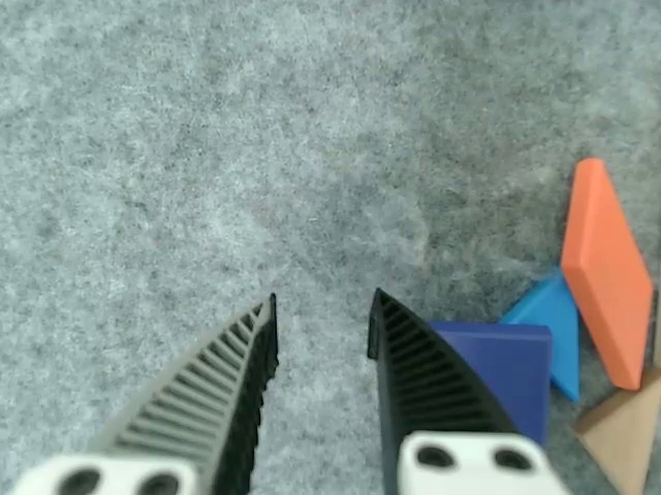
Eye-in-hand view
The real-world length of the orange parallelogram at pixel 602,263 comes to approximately 0.058 metres.
